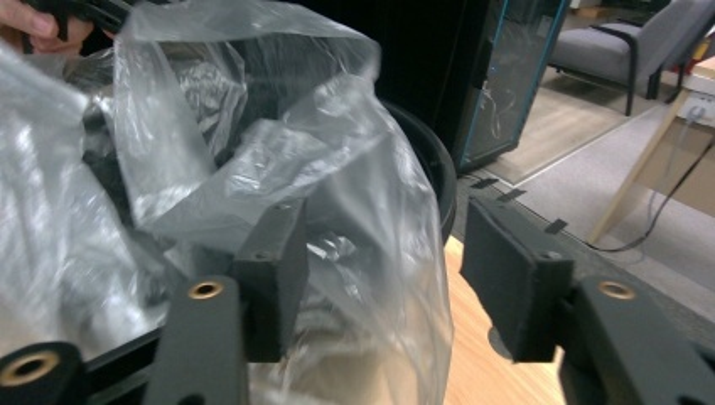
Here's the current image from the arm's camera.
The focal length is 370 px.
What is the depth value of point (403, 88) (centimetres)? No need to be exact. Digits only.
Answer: 158
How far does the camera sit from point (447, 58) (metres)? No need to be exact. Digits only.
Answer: 1.38
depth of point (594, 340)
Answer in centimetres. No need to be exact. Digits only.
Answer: 6
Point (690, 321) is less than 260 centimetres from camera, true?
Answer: Yes.
